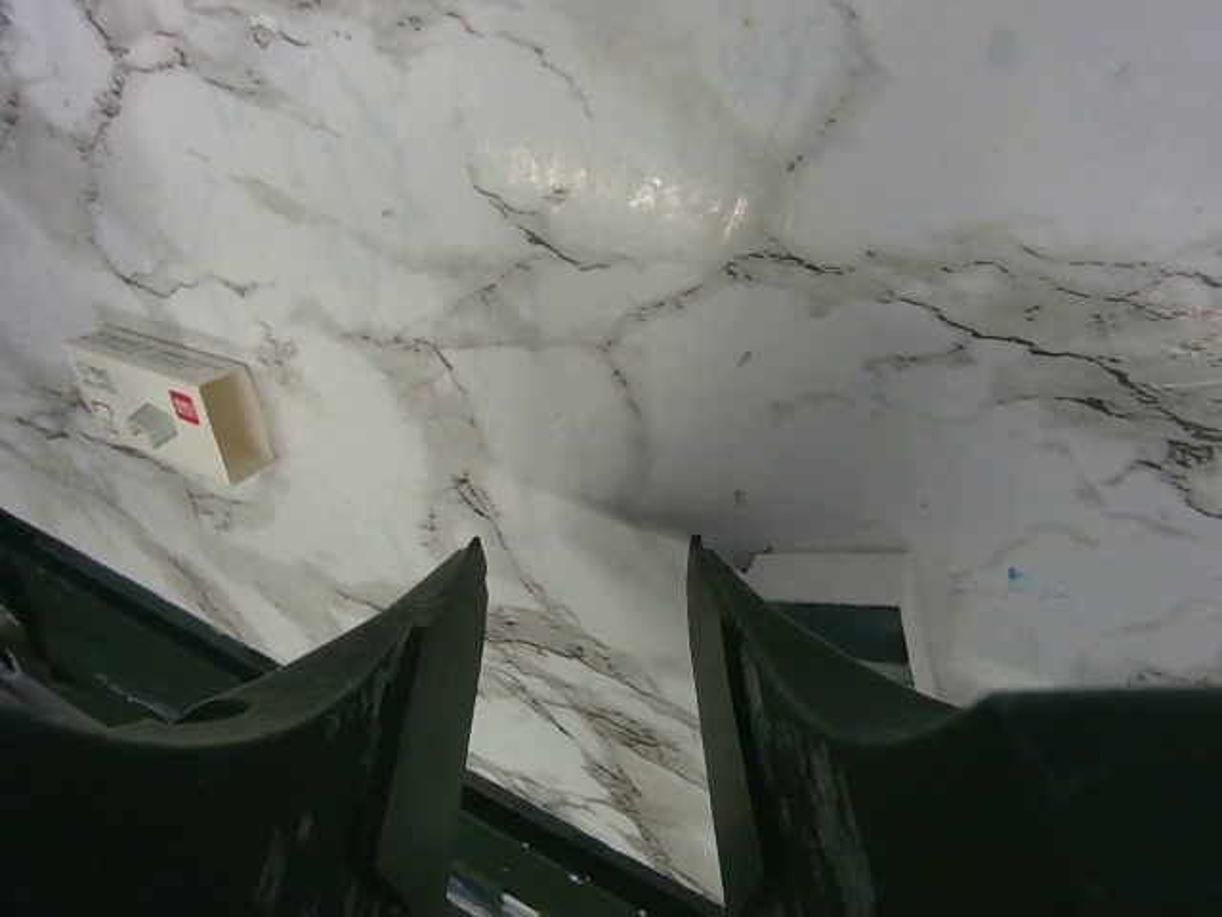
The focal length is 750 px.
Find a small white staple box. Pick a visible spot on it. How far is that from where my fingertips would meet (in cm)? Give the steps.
Where the fingertips would meet: pixel (585, 561), depth ~ 14.9 cm
Small white staple box: pixel (163, 400), depth ~ 19.0 cm
Forward = object depth - fingertip depth = 19.0 - 14.9 = 4.1 cm
Right of the fingertips ~ -11.0 cm
Down from the fingertips ~ -3.6 cm
Total distance = sqrt(forward**2 + right**2 + down**2) = sqrt(4.1**2 + (-11.0)**2 + (-3.6)**2) = 12.3 cm
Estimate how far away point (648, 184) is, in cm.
12.1
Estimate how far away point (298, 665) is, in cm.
9.0
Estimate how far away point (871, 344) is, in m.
0.118
